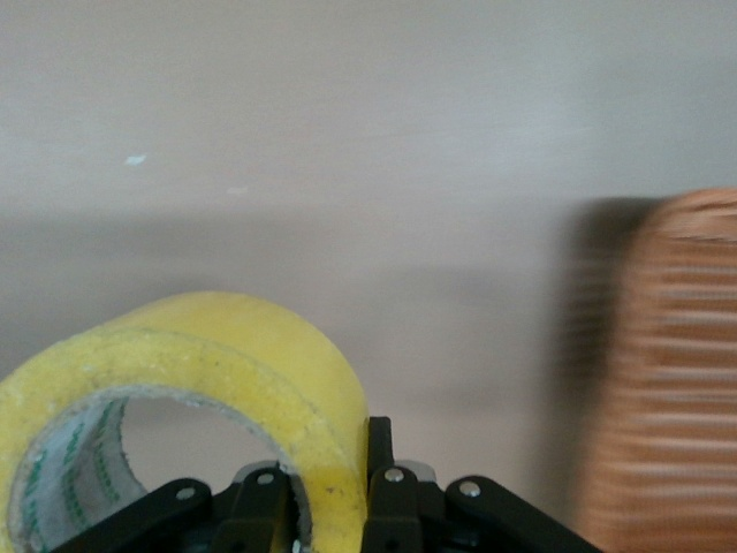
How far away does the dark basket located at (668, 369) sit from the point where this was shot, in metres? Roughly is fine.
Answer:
approx. 0.34 m
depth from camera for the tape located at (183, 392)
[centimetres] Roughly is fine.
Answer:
approx. 10 cm
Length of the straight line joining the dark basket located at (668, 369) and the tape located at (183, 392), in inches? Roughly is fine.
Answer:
approx. 14 in
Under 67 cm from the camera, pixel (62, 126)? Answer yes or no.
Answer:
yes
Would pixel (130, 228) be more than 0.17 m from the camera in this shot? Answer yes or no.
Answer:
yes
